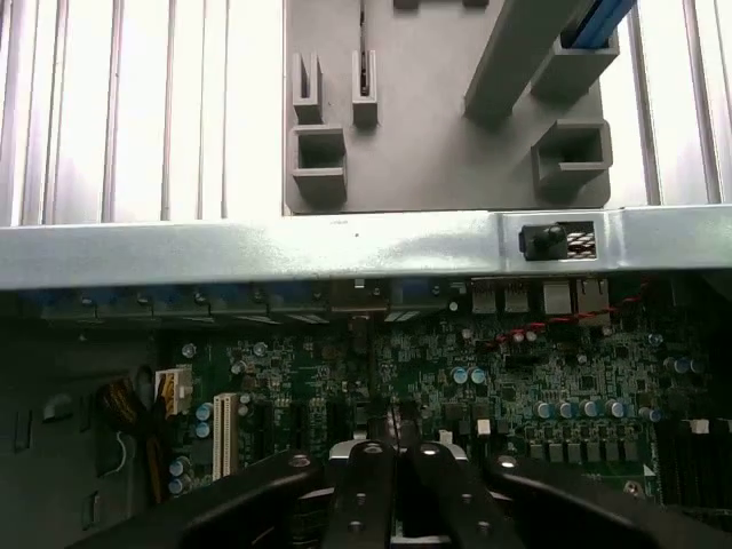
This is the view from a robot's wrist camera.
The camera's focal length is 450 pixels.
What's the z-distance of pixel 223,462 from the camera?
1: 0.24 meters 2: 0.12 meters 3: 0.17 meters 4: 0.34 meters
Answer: 1
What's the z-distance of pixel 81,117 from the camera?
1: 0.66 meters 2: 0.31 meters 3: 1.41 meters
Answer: 2
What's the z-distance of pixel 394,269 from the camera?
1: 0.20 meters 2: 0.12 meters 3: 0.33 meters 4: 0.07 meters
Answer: 2
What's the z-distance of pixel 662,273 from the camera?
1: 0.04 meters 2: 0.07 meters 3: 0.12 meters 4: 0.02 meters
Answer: 3
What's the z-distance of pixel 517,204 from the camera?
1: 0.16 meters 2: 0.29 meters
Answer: 2
